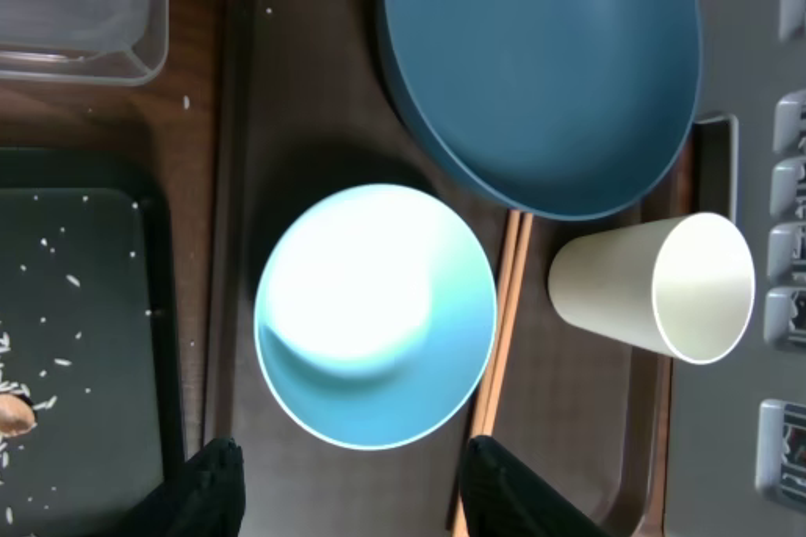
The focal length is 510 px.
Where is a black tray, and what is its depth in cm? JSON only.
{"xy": [102, 453], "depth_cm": 23.1}
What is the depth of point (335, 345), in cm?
26.7
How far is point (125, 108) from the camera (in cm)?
22.9
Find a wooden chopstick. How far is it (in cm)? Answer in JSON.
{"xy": [517, 240], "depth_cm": 30.8}
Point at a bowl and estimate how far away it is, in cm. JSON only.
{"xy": [377, 304], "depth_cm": 27.4}
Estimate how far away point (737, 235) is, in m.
0.256
